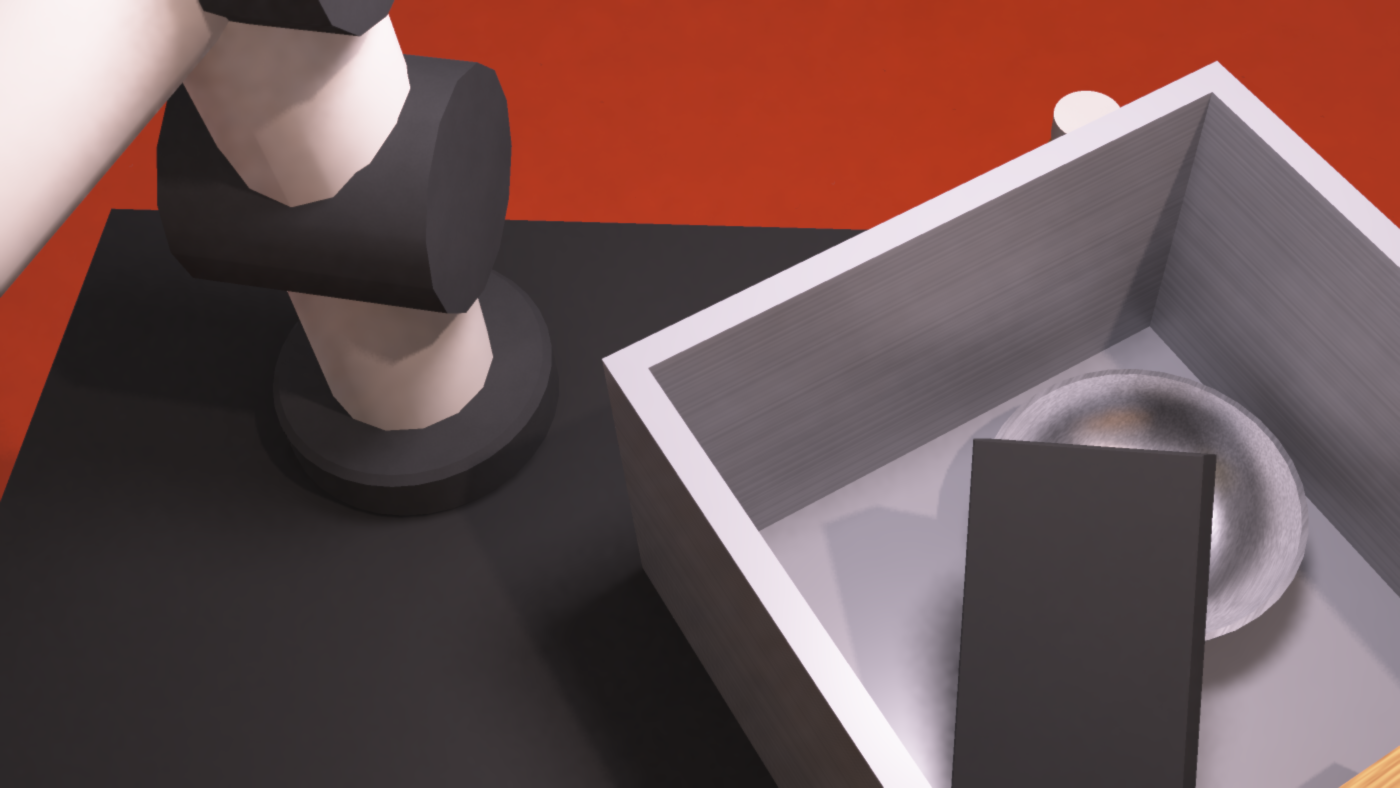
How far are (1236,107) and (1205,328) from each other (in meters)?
0.13

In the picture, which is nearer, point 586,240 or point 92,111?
point 92,111

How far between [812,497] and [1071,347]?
0.15m

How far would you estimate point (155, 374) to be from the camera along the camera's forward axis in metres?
0.87

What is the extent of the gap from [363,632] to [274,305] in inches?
8.23

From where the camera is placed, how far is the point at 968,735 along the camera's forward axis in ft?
2.16

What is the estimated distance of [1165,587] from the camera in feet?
2.06

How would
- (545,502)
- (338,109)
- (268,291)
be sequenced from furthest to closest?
(268,291) → (545,502) → (338,109)

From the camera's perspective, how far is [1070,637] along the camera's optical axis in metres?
0.64

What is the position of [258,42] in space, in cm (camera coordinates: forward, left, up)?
(57.4, 15.3, 12.2)

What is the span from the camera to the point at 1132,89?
1.81 metres

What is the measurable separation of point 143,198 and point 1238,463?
1.38 m

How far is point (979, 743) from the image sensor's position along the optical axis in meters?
0.66

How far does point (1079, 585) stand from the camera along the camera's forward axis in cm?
64.1

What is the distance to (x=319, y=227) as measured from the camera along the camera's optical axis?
65.7 cm

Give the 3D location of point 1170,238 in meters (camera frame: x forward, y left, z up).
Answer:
(0.782, -0.223, 0.074)

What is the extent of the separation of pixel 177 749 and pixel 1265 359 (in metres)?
0.53

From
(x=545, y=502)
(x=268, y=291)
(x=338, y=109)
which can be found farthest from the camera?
(x=268, y=291)

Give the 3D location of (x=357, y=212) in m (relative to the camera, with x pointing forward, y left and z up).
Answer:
(0.652, 0.135, 0.072)

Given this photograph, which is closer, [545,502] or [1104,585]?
[1104,585]

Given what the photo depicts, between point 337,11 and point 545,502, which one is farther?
point 545,502

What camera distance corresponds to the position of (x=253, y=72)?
0.59 metres

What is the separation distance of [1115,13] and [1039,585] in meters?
1.37
